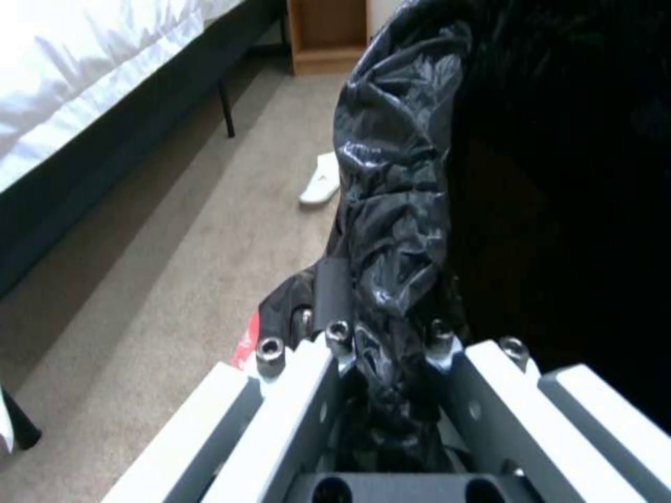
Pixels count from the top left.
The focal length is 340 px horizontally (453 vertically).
Which one is closer up, pixel (443,115) or pixel (558,391)? Answer: pixel (558,391)
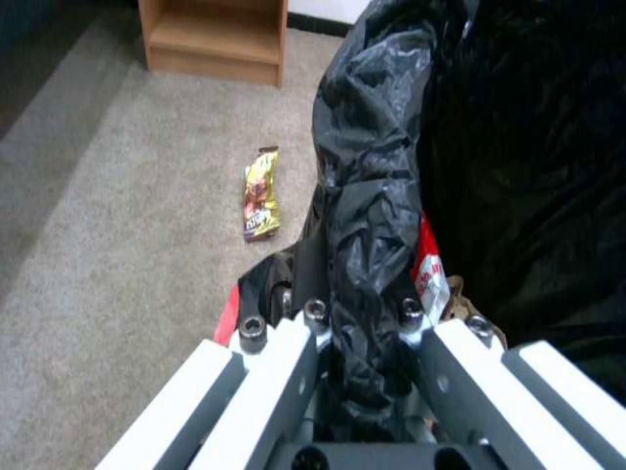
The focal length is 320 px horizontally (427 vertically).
Which one is closer up, pixel (236,143) or pixel (350,405)? Answer: pixel (350,405)
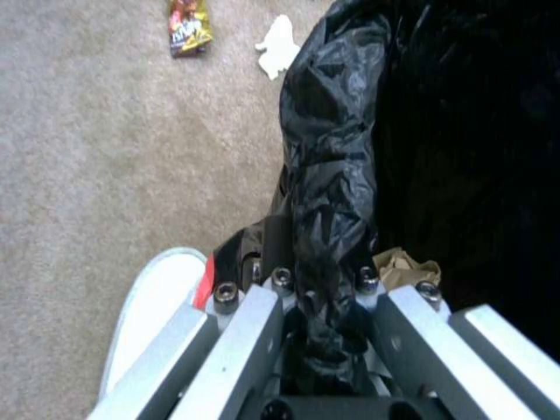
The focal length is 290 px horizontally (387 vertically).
Which one is closer up, pixel (342,282) or pixel (256,153)? Answer: pixel (342,282)
